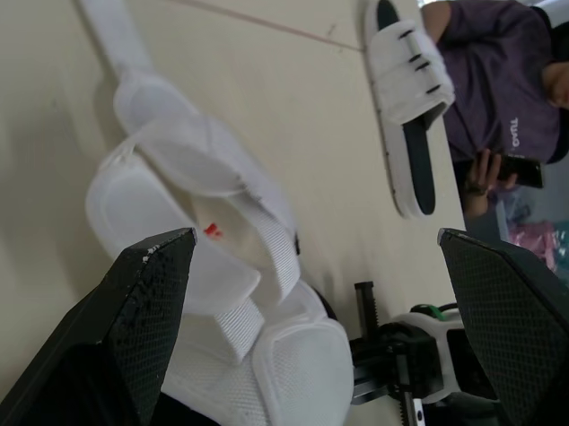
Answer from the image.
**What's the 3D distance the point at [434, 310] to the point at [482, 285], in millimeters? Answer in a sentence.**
From the point at [434, 310] to the point at [482, 285] it is 207 mm.

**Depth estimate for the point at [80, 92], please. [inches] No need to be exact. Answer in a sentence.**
The range from the camera to the point at [80, 92] is 6 in.

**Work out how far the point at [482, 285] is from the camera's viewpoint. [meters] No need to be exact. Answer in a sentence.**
The distance between the lens and the point at [482, 285] is 0.08 m.

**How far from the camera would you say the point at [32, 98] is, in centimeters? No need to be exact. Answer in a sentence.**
Measured from the camera, the point at [32, 98] is 15 cm away.

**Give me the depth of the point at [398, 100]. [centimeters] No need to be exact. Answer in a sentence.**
The camera is separated from the point at [398, 100] by 38 cm.

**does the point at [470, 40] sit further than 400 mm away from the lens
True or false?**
true

